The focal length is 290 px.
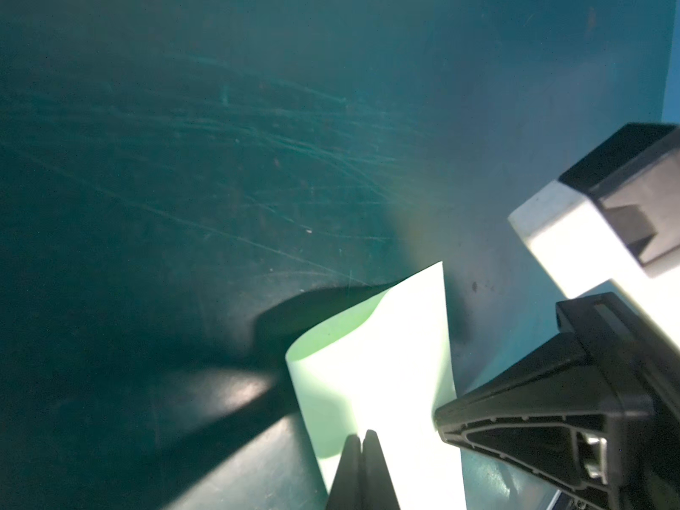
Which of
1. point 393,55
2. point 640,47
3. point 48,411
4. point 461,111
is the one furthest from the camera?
point 640,47

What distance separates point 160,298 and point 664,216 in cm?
14.2

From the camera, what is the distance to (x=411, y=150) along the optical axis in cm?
12.4

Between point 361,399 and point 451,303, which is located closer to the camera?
point 361,399

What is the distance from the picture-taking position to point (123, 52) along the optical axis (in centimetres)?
7.3

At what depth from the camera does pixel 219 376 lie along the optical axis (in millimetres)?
90

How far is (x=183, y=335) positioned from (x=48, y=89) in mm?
59

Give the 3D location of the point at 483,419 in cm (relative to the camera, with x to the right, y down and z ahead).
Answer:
(7.2, 7.7, 13.4)

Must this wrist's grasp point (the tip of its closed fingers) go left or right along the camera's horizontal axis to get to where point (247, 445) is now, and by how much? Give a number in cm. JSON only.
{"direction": "left", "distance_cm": 3.8}

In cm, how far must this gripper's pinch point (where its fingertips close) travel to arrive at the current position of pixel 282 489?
4.2

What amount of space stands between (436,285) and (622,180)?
3.17 inches

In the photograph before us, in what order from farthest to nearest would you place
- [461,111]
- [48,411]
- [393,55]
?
[461,111] > [393,55] > [48,411]

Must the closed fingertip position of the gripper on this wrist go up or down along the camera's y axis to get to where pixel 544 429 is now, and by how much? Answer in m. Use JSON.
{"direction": "down", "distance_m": 0.023}

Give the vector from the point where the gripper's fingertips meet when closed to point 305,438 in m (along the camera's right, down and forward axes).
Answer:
(-0.020, 0.011, 0.018)

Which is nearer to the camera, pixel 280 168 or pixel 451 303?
pixel 280 168

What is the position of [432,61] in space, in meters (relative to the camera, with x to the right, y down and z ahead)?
(0.041, -0.078, 0.125)

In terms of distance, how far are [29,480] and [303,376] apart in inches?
2.68

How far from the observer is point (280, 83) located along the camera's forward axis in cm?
9.2

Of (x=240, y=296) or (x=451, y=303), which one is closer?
(x=240, y=296)

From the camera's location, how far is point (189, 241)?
83 millimetres

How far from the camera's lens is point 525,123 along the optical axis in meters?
0.17

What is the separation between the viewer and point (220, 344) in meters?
0.09

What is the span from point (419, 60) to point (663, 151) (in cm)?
8.8

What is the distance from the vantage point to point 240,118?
8.7 cm

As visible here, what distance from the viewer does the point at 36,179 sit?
6.7 cm

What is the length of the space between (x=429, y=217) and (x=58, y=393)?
0.444 ft

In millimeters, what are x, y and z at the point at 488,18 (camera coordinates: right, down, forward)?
(75, -110, 143)
